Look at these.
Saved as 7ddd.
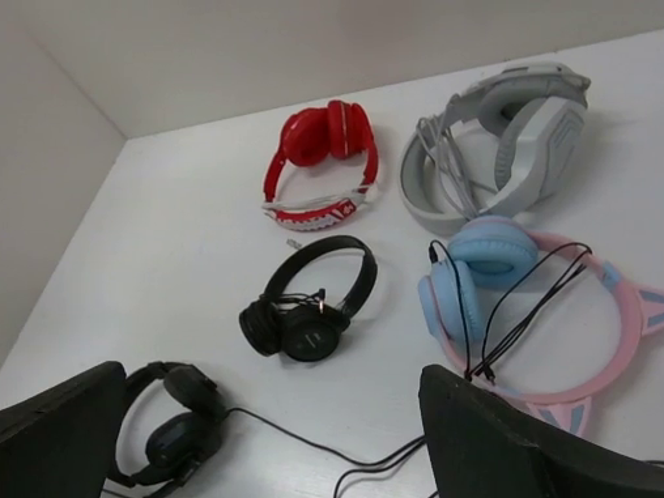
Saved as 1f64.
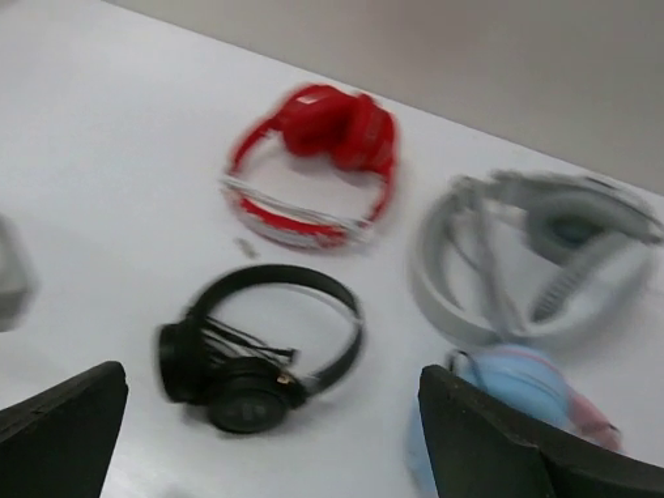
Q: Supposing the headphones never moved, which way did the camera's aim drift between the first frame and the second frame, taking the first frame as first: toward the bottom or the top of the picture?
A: the top
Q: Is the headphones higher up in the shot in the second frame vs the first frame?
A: no
